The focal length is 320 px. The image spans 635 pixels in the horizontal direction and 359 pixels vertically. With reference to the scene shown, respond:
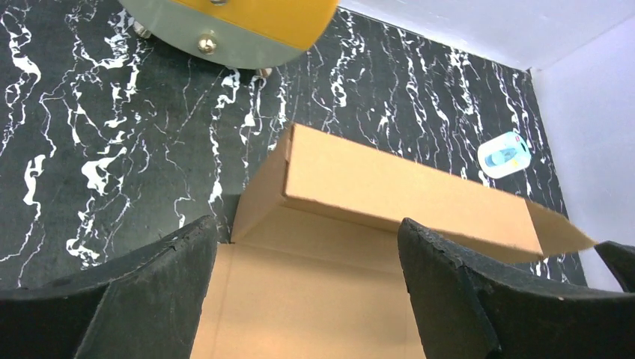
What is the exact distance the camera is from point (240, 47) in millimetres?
383

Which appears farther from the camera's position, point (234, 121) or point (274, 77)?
point (274, 77)

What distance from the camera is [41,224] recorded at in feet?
1.017

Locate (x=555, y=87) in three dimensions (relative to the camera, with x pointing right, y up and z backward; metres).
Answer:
(0.582, 0.228, -0.763)

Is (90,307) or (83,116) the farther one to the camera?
(83,116)

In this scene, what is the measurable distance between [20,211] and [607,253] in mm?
494

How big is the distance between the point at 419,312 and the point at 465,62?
697mm

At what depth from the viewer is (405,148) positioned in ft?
1.762

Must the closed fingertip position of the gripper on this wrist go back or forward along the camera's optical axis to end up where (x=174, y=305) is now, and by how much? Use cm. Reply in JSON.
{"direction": "back", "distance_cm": 4.7}

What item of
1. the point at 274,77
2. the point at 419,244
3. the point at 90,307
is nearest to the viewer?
the point at 90,307

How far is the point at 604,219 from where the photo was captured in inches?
25.35

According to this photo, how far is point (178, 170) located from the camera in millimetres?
377

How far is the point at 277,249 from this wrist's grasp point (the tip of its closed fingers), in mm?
259

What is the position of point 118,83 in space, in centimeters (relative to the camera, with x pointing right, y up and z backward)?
(-22.7, 11.7, -37.7)

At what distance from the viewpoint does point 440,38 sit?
26.06 inches

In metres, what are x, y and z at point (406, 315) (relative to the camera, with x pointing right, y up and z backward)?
(0.132, -0.184, -0.446)

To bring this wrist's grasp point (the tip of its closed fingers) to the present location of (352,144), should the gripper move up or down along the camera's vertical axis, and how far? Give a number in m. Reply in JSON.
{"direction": "up", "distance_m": 0.048}

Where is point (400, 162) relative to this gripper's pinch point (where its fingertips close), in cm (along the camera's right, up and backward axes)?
(7.9, 3.5, -12.7)

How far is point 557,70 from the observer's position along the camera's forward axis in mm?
763

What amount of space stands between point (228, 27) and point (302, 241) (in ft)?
0.817

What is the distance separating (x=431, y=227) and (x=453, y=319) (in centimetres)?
17.8

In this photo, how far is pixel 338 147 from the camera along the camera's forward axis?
0.254 m

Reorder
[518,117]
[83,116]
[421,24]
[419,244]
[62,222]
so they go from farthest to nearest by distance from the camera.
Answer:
1. [518,117]
2. [421,24]
3. [83,116]
4. [62,222]
5. [419,244]

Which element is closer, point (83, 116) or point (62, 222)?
point (62, 222)

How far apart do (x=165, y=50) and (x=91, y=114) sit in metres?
0.124

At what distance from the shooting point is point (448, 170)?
0.564 m

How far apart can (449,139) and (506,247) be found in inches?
13.35
